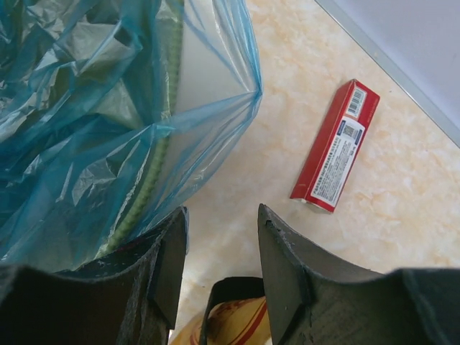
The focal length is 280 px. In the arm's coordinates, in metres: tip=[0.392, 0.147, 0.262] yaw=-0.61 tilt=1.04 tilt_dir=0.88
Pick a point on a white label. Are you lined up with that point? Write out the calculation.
White label: pixel (338, 163)
Spot straight below the gripper: (202, 217)
Error right in the picture ≈ 0.172 m
Error up in the picture ≈ 0.069 m
Picture right, in the arm's axes = (cos(yaw), sin(yaw)) = (cos(-0.61), sin(-0.61)) = (0.820, -0.573)
Picture up, in the arm's axes = (-sin(yaw), cos(yaw)) = (0.573, 0.820)
Move = error right · picture right + error up · picture up = 0.172 · (0.820, -0.573) + 0.069 · (0.573, 0.820) = (0.181, -0.042) m
Target = tip + move = (0.392, 0.147) + (0.181, -0.042) = (0.573, 0.105) m
Length of the move = √(0.181² + (-0.042)²) = 0.186 m
Lined up (within 0.02 m)? 0.186 ≥ 0.02, so no
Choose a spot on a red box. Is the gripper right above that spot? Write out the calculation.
Red box: pixel (341, 136)
Spot straight below the gripper: (202, 217)
Error right in the picture ≈ 0.178 m
Error up in the picture ≈ 0.106 m
Picture right, in the arm's axes = (cos(yaw), sin(yaw)) = (cos(-0.61), sin(-0.61)) = (0.820, -0.573)
Picture up, in the arm's axes = (-sin(yaw), cos(yaw)) = (0.573, 0.820)
Move = error right · picture right + error up · picture up = 0.178 · (0.820, -0.573) + 0.106 · (0.573, 0.820) = (0.207, -0.015) m
Target = tip + move = (0.392, 0.147) + (0.207, -0.015) = (0.599, 0.132) m
Length of the move = √(0.207² + (-0.015)²) = 0.208 m
Lined up (within 0.02 m)? 0.208 ≥ 0.02, so no
